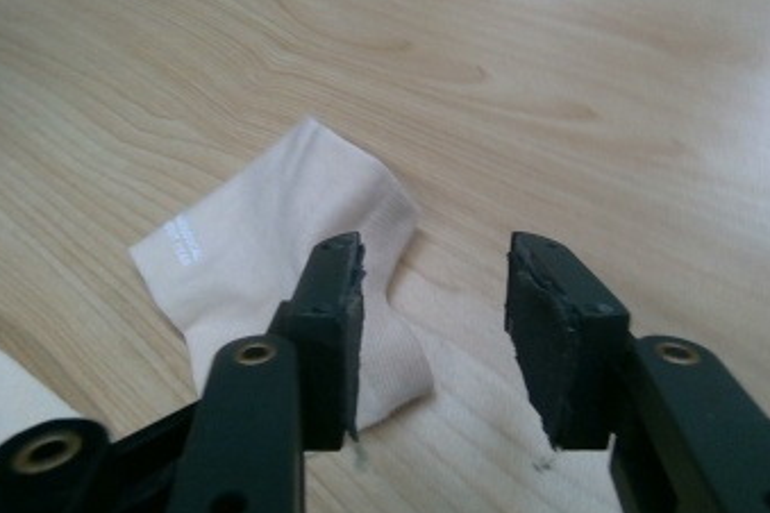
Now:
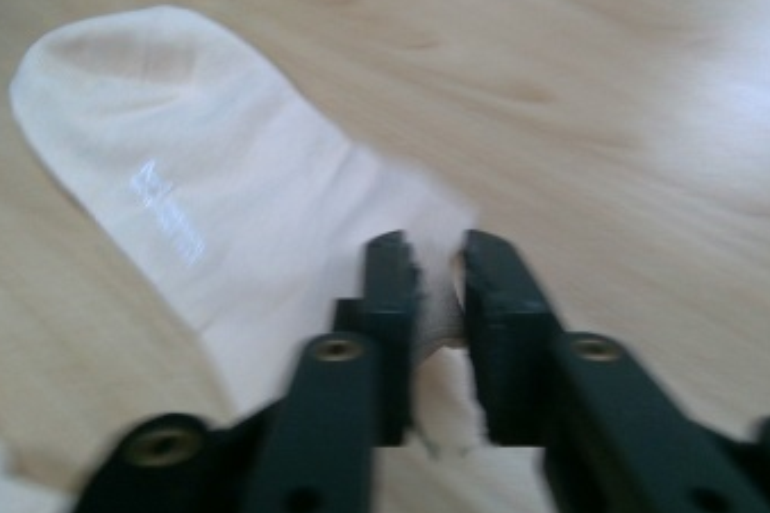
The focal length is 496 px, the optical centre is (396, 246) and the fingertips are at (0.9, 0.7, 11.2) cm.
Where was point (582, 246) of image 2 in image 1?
[641, 247]
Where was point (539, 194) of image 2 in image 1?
[592, 200]
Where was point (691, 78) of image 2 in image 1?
[737, 88]
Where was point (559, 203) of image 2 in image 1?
[614, 208]
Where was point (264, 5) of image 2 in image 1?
[327, 56]
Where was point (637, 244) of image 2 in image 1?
[698, 243]
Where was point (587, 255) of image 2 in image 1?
[646, 255]
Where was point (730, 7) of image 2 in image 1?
[769, 23]
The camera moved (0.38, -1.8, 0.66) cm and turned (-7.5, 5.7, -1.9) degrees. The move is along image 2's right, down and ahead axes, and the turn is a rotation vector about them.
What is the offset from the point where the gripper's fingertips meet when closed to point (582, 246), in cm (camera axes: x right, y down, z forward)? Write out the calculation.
Same point in image 1: (641, 247)
Lens distortion: small
Without the rotation = (641, 247) rotated by (7.5, -5.7, 1.9) degrees = (585, 190)
Parallax in y = 190 - 246 = -56 px
Pixels from centre = 190 - 246 = -56 px
Depth = (focal length · move down - pixels from centre · move ahead) / parallax = (496 · (-1.8) - (-56) · 0.66) / (-56) = (-892.8 - (-36.96)) / (-56) = -855.84 / (-56) = 15.3 cm
Right of the camera = (x - centre x) · depth / focal length = (582 - 396) · 15.3 / 496 = 5.7 cm
Down from the camera = (y - centre y) · depth / focal length = (246 - 246) · 15.3 / 496 = 0.0 cm
From the fingertips = (right, down, depth) - fingertips = (5.7, 0.0, 15.3) - (0.9, 0.7, 11.2) = (4.8, -0.7, 4.1) cm
Would closing now pinch that exact spot? no
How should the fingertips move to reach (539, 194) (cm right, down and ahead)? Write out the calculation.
Same point in image 1: (592, 200)
Lens distortion: small
Without the rotation = (592, 200) rotated by (7.5, -5.7, 1.9) degrees = (543, 142)
Parallax in y = 142 - 194 = -52 px
Pixels from centre = 142 - 246 = -104 px
Depth = (focal length · move down - pixels from centre · move ahead) / parallax = (496 · (-1.8) - (-104) · 0.66) / (-52) = (-892.8 - (-68.64)) / (-52) = -824.16 / (-52) = 15.8 cm
Right of the camera = (x - centre x) · depth / focal length = (539 - 396) · 15.8 / 496 = 4.6 cm
Down from the camera = (y - centre y) · depth / focal length = (194 - 246) · 15.8 / 496 = -1.7 cm
From the fingertips = (right, down, depth) - fingertips = (4.6, -1.7, 15.8) - (0.9, 0.7, 11.2) = (3.7, -2.4, 4.6) cm
Would closing now pinch that exact spot? no
